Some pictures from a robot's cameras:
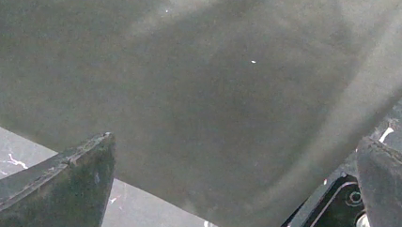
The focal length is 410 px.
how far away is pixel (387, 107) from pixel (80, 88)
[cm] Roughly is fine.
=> 20 cm
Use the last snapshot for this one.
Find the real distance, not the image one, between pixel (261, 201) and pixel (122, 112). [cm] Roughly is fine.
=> 11 cm
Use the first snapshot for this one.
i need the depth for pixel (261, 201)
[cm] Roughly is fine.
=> 29 cm
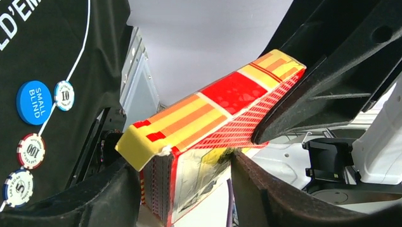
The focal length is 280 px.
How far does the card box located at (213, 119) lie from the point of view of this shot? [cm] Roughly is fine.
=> 11 cm
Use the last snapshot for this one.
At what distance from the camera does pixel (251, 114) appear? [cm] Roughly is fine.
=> 13 cm
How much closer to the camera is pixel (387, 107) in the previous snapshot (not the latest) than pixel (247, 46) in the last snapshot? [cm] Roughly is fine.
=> 37 cm
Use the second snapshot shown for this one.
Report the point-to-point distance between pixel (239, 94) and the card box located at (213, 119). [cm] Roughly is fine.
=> 2 cm
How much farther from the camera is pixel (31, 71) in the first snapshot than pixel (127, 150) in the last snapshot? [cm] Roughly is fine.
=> 16 cm
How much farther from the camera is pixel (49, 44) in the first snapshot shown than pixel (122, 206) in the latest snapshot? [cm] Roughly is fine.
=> 16 cm
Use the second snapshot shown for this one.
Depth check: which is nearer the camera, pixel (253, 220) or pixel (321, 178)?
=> Pixel (253, 220)
